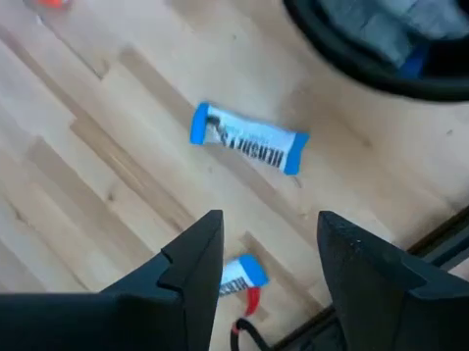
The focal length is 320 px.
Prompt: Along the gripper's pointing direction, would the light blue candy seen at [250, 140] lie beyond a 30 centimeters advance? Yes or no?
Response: No.

